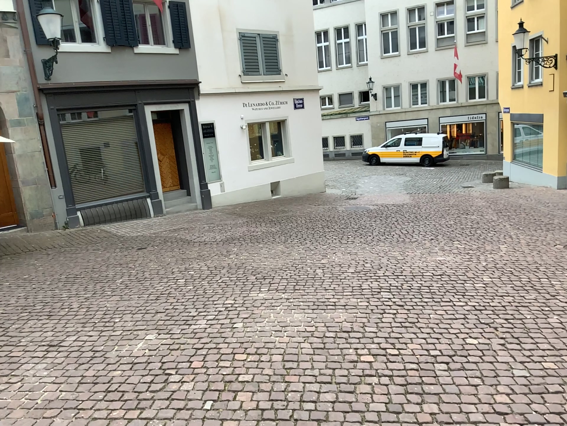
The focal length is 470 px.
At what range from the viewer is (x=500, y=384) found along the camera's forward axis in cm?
300

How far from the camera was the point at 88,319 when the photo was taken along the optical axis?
453cm

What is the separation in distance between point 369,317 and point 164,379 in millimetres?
1921

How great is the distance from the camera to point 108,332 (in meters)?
4.13

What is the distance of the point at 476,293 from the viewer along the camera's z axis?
484 centimetres

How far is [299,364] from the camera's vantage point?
3.35 m

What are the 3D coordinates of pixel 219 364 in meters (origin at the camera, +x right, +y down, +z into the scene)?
(-0.43, 1.08, 3.40)

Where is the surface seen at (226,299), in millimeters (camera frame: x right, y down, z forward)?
(-549, 898, 4914)

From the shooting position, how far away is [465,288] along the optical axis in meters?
4.99

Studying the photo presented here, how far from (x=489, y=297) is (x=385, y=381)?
85.2 inches

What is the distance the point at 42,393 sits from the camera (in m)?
3.06

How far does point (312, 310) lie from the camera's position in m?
4.46

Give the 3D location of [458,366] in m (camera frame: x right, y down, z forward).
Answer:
(1.24, 1.05, 3.26)

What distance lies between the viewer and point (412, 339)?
3727 millimetres

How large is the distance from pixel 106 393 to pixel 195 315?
148 cm
